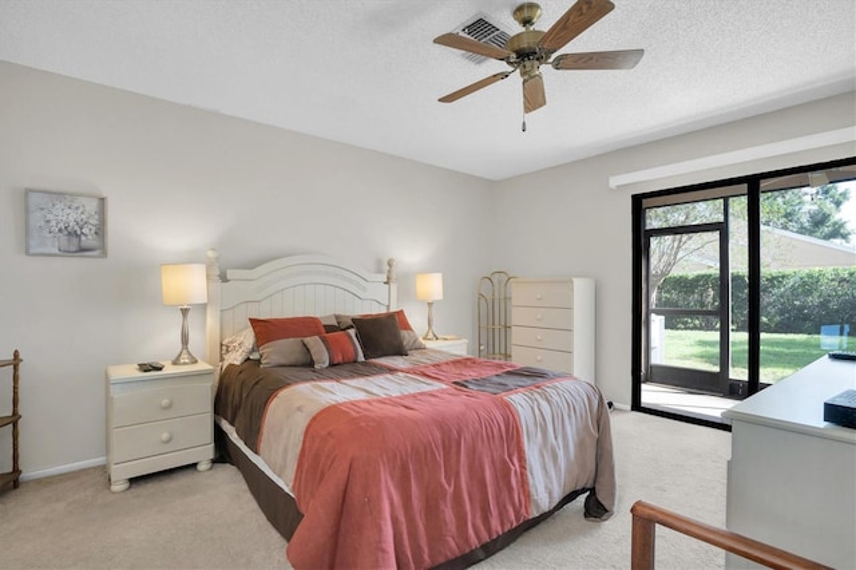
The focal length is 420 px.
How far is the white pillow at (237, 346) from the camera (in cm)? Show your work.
Edge pixels: (221, 354), (255, 342)
True span ~ 26.6 cm
Span in pixels = sqrt((255 - 221)**2 + (354 - 342)**2) = 36 px
Depth = focal length * true span / span in pixels = 420 * 26.6 / 36 = 310.3 cm
